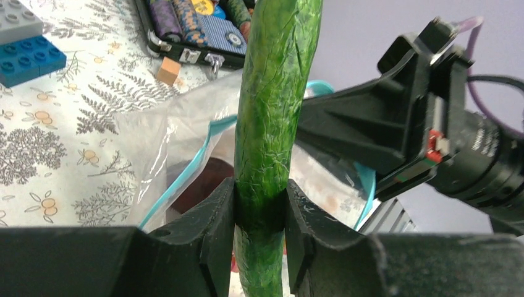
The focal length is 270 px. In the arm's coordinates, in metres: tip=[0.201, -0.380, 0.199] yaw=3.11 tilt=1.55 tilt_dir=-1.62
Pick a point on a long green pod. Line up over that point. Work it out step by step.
Long green pod: pixel (275, 106)
Spot straight below the gripper: (152, 262)
Error right in the picture ≈ -0.028 m, after correcting for the viewing angle (in raw pixels, the point is right of the landing spot)
Error up in the picture ≈ 0.002 m
Picture right, in the arm's axes = (cos(yaw), sin(yaw)) = (cos(3.11), sin(3.11)) = (-1.000, 0.032)
Picture up, in the arm's axes = (-sin(yaw), cos(yaw)) = (-0.032, -1.000)
Move = error right × picture right + error up × picture up = -0.028 × (-1.000, 0.032) + 0.002 × (-0.032, -1.000) = (0.028, -0.003) m
New position = tip + move = (0.201, -0.380) + (0.028, -0.003) = (0.229, -0.383) m
Length of the move = √(0.028² + (-0.003)²) = 0.028 m
Lined up before the move (within 0.02 m)? 0.028 ≥ 0.02, so no
